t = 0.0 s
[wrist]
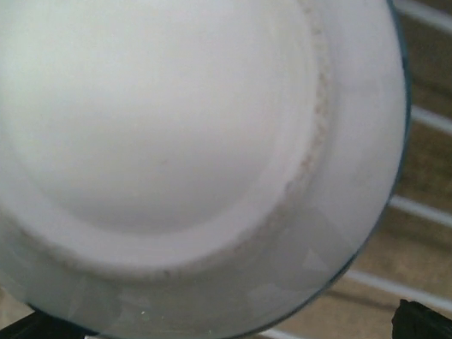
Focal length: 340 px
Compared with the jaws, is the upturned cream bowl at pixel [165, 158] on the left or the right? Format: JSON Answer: {"result": "left"}
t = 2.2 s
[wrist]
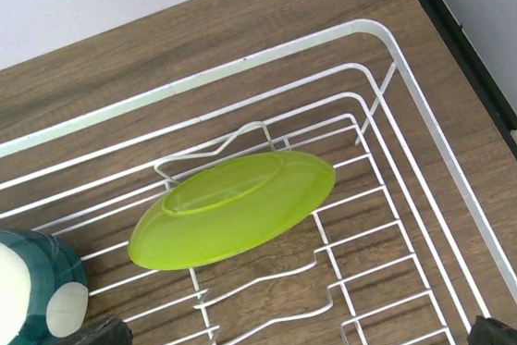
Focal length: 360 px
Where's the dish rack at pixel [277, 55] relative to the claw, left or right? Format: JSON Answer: {"result": "left"}
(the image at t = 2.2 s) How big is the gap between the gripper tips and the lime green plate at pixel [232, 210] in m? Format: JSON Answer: {"result_m": 0.122}
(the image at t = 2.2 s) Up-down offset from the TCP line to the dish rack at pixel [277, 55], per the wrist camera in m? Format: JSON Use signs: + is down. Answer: {"down_m": -0.064}
